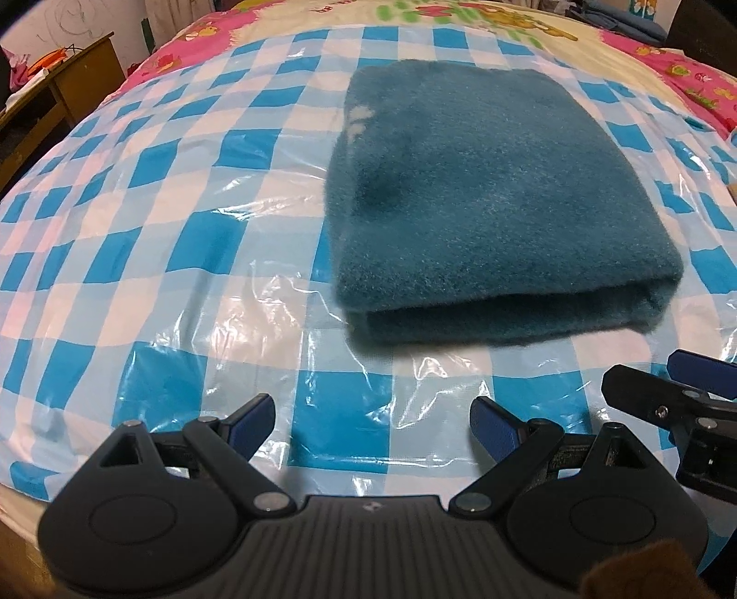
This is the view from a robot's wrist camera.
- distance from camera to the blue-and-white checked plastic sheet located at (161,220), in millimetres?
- It's roughly 239 millimetres from the lens.
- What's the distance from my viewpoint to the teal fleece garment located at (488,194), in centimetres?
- Roughly 16.8 centimetres from the viewpoint.
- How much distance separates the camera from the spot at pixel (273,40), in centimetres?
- About 41.0 centimetres from the camera.
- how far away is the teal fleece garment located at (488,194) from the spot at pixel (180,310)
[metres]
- About 0.196 metres, straight-line.
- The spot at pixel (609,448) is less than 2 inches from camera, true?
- nope
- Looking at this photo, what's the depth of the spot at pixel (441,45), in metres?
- 0.397 metres from the camera.
